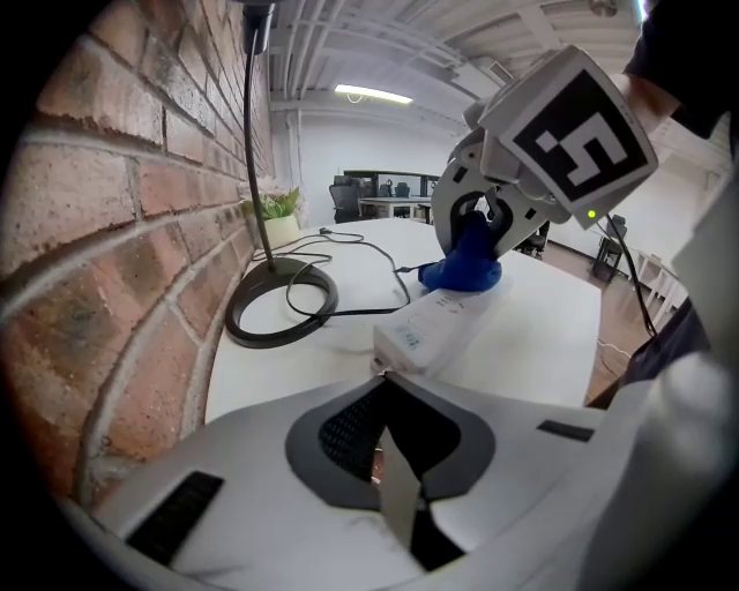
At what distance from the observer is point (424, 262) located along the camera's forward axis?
1.046 ft

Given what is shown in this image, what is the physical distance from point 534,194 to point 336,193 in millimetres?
2997

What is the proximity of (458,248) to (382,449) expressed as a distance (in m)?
0.18

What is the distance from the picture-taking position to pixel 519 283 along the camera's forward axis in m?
0.25

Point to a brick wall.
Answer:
(116,231)

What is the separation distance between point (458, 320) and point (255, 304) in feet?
0.80

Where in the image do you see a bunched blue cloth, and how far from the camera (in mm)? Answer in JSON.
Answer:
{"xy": [468, 264], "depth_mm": 154}

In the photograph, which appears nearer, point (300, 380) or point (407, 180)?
point (300, 380)

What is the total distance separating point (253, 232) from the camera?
409 mm

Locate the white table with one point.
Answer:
(544,336)

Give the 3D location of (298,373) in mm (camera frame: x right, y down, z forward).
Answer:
(-69, 69, 125)

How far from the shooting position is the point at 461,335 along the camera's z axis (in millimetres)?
122

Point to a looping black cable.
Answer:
(345, 309)

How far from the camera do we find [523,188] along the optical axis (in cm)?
9.2

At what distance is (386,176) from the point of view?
3451mm

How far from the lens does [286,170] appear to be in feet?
8.66

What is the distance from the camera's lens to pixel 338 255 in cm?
35.6

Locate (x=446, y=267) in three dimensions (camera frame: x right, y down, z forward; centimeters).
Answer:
(6.2, -2.2, 16.8)

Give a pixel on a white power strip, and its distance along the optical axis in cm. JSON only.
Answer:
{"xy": [434, 330], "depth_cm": 12.5}

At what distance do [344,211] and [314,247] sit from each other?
103.31 inches

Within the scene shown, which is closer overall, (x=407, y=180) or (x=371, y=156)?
(x=371, y=156)

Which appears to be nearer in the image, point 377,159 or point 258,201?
point 258,201
